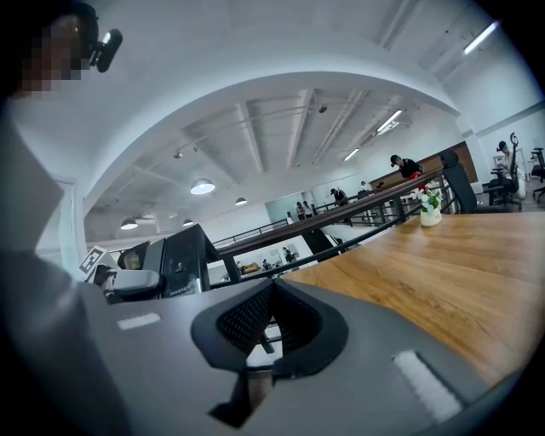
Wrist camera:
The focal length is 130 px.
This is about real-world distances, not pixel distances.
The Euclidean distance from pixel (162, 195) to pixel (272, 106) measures 503 cm.
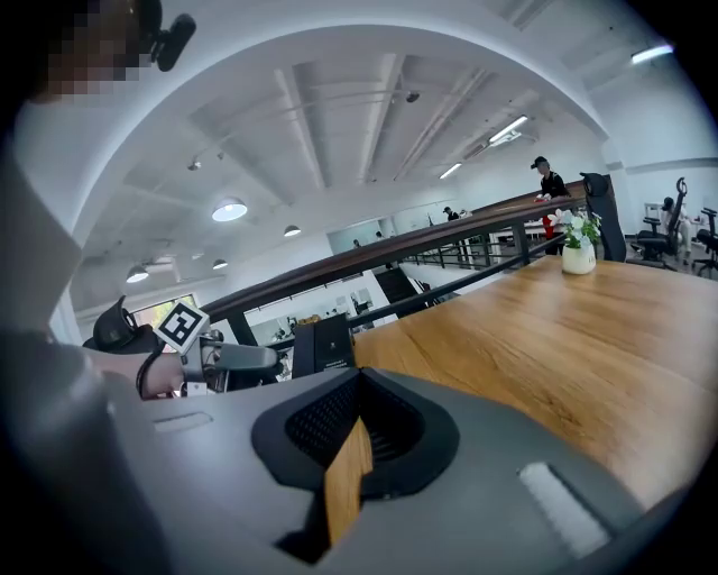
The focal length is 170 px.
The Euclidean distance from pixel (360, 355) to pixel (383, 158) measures 555 cm.
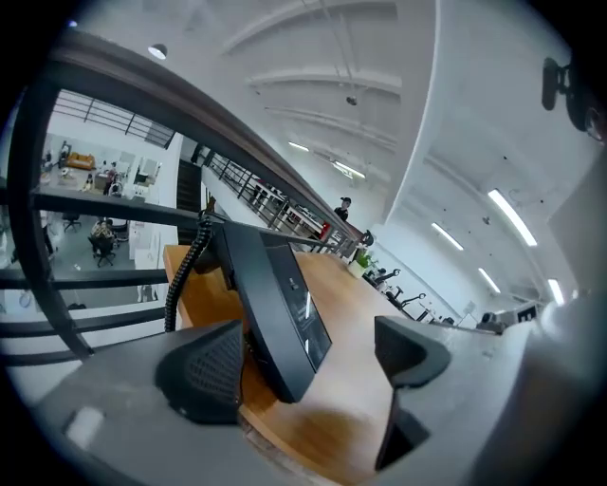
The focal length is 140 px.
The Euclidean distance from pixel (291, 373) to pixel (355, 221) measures 544 cm.
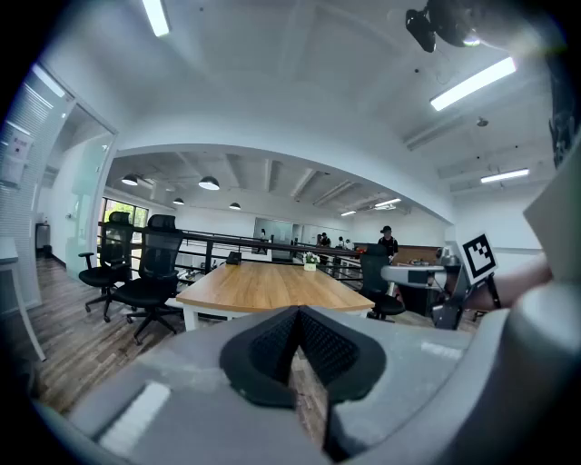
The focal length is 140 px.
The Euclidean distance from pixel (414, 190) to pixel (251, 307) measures 331 cm.
